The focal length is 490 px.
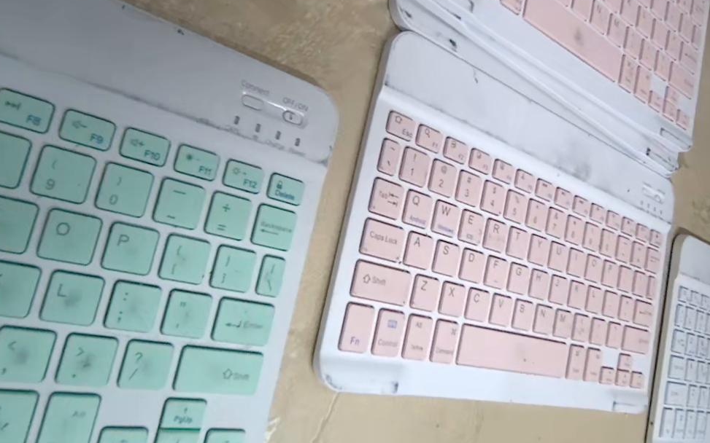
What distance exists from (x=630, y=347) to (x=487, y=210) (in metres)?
0.151

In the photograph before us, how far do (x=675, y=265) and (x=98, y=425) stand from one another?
0.338 m

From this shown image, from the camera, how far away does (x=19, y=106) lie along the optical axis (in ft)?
0.501

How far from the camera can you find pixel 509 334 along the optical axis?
9.71 inches

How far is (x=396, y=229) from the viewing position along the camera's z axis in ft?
0.692

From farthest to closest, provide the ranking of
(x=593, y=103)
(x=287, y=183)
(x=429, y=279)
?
(x=593, y=103)
(x=429, y=279)
(x=287, y=183)

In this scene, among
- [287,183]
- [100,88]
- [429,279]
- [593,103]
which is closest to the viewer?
[100,88]

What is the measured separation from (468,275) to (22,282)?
0.167 metres

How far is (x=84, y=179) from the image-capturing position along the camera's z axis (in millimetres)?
161

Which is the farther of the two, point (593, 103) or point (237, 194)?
point (593, 103)

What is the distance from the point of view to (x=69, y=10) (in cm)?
15.6

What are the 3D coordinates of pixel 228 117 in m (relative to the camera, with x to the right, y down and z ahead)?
(-0.043, -0.035, 0.178)

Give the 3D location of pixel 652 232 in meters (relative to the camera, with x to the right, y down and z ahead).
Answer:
(0.196, 0.007, 0.298)

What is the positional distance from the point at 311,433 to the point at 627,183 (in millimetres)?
223

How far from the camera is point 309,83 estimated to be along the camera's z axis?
19.0 cm

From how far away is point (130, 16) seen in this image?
0.163 metres

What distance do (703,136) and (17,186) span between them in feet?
1.280

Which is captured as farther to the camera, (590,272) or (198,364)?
(590,272)

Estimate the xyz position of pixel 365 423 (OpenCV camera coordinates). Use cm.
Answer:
(0.6, 8.1, 21.7)

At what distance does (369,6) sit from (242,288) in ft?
0.378

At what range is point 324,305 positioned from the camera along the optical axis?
0.203m

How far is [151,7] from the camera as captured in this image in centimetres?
16.5

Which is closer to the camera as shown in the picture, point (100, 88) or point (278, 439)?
point (100, 88)
